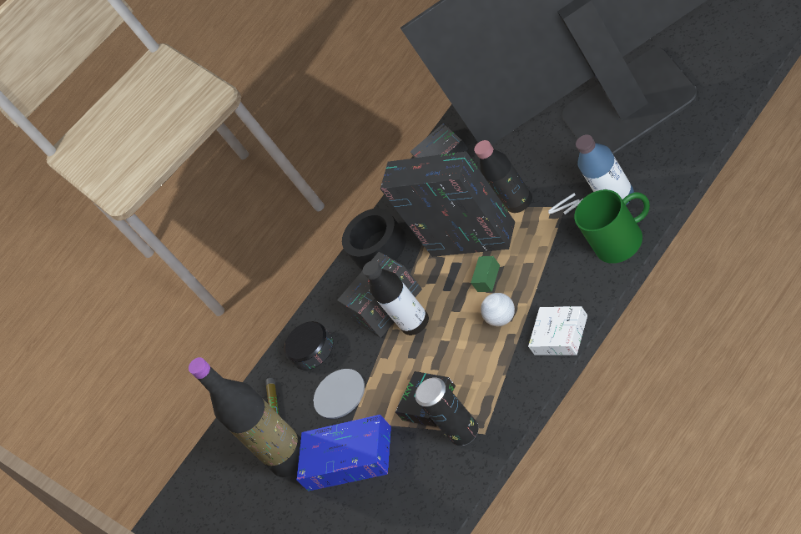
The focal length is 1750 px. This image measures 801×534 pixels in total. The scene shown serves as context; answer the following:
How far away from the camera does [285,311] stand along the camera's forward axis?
443.2 centimetres

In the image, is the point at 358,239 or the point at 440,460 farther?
the point at 358,239

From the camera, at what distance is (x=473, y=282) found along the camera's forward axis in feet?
9.807

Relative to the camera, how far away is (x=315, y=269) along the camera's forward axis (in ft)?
14.664

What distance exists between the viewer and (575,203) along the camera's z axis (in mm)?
3021

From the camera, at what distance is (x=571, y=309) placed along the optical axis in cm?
285.6

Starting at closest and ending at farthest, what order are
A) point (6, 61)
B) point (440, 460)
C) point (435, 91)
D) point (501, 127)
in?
point (440, 460)
point (501, 127)
point (6, 61)
point (435, 91)

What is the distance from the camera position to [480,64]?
9.595ft

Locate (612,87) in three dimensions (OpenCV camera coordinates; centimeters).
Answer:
(36.7, -31.1, 302.1)

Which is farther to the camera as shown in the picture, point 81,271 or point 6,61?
point 81,271

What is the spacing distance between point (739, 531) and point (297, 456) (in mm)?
1017

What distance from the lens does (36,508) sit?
4.435 m

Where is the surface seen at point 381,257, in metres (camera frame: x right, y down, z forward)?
(-0.033, -0.017, 3.060)

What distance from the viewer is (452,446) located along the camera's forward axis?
284.2 cm

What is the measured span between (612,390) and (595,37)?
110.5 centimetres

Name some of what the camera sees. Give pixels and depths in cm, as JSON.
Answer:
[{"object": "coaster", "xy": [339, 394], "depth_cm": 301.8}, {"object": "bottle", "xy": [602, 168], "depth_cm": 289.8}]

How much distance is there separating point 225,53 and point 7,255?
0.873 m

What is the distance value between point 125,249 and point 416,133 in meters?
0.908
